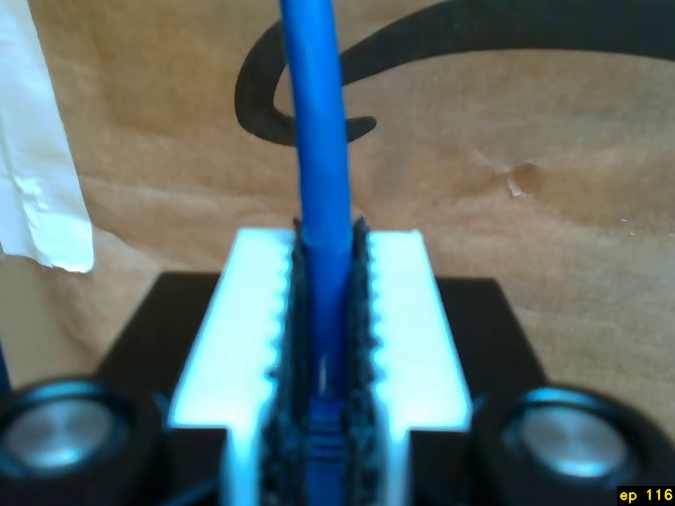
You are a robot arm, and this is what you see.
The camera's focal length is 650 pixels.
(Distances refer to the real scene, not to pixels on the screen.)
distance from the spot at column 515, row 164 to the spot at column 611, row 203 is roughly 1.6 in
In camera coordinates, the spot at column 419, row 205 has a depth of 10.7 in.
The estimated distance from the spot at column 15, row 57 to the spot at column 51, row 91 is 0.7 in.
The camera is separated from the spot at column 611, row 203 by 10.1 in.
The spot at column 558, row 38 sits 8.9 in from the camera.
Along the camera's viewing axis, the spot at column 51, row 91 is 9.8 in out.
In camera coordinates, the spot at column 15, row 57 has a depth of 9.5 in.
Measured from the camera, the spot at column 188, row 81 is 9.7 in away.
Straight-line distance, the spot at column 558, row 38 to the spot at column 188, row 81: 5.3 in.
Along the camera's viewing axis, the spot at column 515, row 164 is 10.0 in out.
